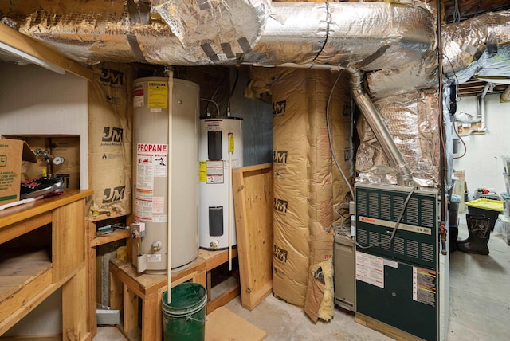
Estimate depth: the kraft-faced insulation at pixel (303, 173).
Roughly 2.51 meters
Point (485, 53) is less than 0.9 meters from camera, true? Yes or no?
No
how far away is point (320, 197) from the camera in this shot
Roughly 2.50 meters
